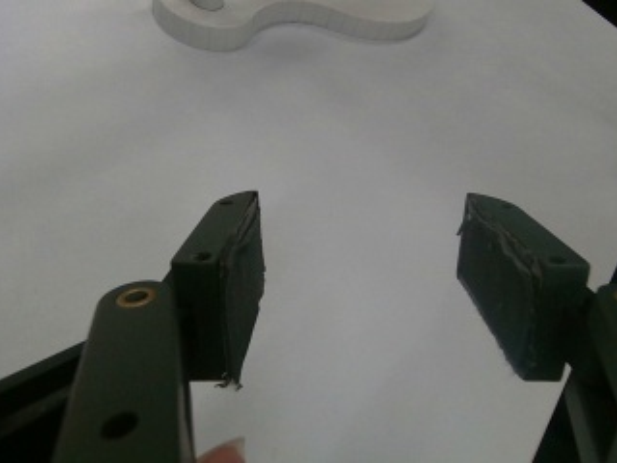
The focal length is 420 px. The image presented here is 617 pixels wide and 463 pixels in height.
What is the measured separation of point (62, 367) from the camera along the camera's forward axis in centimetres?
7.2

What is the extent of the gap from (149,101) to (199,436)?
0.519 feet

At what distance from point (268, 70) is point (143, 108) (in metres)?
0.080

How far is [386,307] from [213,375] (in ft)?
0.415

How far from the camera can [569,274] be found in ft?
0.244

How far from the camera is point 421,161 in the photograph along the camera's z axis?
255 mm

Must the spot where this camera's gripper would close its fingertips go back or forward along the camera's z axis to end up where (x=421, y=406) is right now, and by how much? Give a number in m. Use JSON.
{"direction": "forward", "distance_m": 0.070}

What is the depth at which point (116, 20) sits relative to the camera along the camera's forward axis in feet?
0.775

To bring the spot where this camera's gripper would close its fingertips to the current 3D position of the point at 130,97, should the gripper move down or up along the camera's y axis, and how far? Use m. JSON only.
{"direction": "up", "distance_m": 0.062}

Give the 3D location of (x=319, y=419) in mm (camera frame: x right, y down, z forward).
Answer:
(4, 73, 163)

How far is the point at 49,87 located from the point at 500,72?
1.049ft

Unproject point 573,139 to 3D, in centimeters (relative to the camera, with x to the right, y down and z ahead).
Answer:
(21.4, -7.4, 32.3)

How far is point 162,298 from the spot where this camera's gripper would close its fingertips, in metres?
0.051

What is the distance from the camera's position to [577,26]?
17.51 inches

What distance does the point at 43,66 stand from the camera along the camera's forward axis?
20.6 cm

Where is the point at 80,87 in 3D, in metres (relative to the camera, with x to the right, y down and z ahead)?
(-0.109, -0.069, 0.207)

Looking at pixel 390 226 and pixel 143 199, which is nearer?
pixel 143 199

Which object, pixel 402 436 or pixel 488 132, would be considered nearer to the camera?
pixel 402 436

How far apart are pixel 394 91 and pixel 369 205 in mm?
102

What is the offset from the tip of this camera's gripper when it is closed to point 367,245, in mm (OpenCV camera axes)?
(18, 12, 104)

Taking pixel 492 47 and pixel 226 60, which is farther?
pixel 492 47

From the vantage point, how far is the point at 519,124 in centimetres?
30.9

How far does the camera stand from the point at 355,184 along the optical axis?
229 millimetres

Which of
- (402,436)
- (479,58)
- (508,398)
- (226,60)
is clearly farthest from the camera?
(479,58)

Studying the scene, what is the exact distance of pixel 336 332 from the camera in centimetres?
18.3

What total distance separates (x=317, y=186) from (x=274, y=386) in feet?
0.338

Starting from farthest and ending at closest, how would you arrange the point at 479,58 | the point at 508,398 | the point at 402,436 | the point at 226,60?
the point at 479,58 → the point at 226,60 → the point at 508,398 → the point at 402,436
